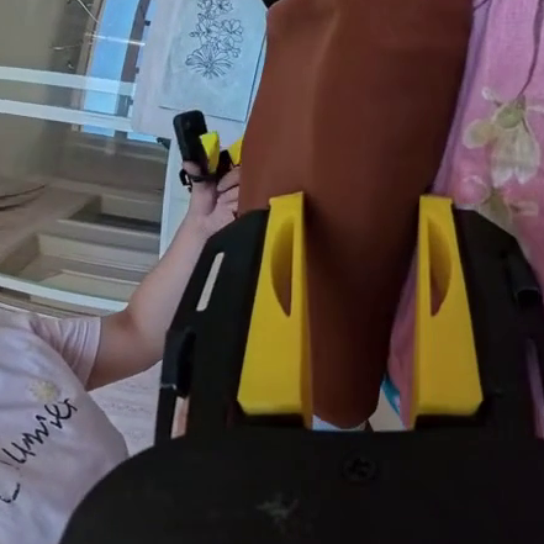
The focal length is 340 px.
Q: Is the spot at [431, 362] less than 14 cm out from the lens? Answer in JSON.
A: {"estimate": true}
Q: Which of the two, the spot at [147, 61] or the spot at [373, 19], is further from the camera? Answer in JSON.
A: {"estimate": "spot at [147, 61]"}
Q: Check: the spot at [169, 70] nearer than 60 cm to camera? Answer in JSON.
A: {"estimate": false}
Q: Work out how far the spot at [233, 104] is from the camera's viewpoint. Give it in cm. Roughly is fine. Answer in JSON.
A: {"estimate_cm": 132}
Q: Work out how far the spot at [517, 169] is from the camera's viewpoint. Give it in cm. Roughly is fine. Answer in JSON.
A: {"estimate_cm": 10}
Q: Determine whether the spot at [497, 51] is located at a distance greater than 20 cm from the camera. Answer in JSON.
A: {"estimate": false}
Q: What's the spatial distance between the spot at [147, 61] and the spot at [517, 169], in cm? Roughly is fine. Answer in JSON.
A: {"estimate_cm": 156}
